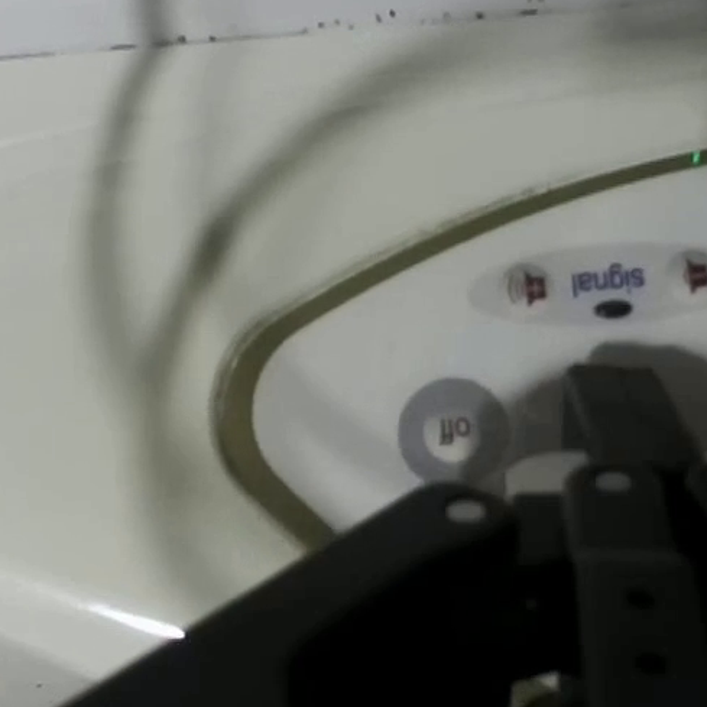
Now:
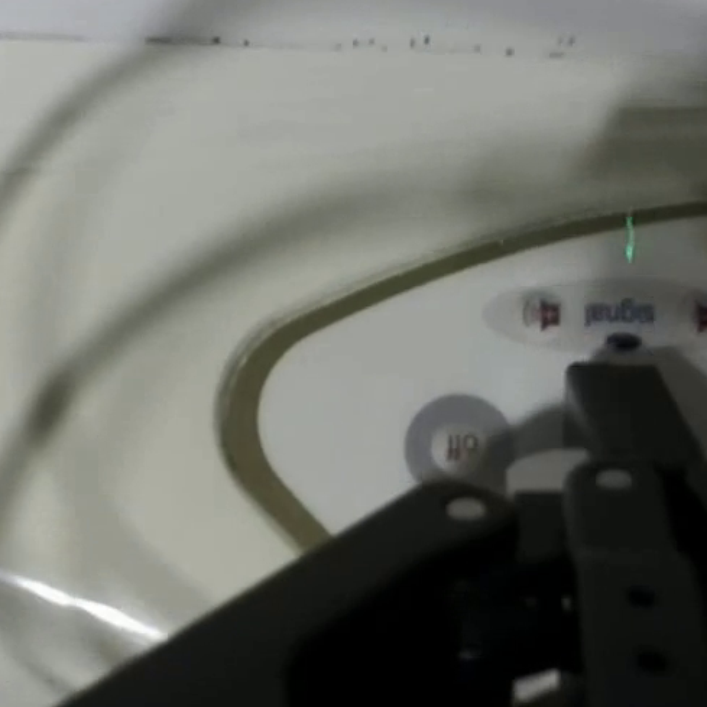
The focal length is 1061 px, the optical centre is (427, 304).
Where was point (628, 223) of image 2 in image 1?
[618, 181]
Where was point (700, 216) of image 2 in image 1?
[694, 166]
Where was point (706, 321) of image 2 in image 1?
[698, 280]
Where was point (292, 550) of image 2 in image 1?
[297, 549]
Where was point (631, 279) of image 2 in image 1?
[619, 242]
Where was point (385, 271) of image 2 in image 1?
[367, 258]
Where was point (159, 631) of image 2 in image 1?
[176, 632]
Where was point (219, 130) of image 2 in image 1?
[193, 130]
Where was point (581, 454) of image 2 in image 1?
on the gripper
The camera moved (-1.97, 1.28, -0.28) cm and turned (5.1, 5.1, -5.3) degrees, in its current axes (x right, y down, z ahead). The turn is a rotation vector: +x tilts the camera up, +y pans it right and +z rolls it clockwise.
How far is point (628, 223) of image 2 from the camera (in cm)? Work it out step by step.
Match in image 1: (618, 181)
Lens distortion: small
With the camera's turn undone = (618, 181) rotated by (-5.1, -5.1, 5.3) degrees = (527, 290)
Disparity in x = 527 - 628 = -101 px
Pixels from centre = 527 - 427 = 100 px
Depth = (focal length * move right - pixels from centre * move ahead) / disparity = (1061 * (-1.97) - 100 * (-0.28)) / (-101) = (-2090.17 - (-28)) / (-101) = -2062.17 / (-101) = 20.4 cm
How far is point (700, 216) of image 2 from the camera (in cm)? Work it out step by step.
Match in image 1: (694, 166)
Lens distortion: small
With the camera's turn undone = (694, 166) rotated by (-5.1, -5.1, 5.3) degrees = (601, 283)
Disparity in x = 601 - 700 = -99 px
Pixels from centre = 601 - 427 = 174 px
Depth = (focal length * move right - pixels from centre * move ahead) / disparity = (1061 * (-1.97) - 174 * (-0.28)) / (-99) = (-2090.17 - (-48.72)) / (-99) = -2041.45 / (-99) = 20.6 cm
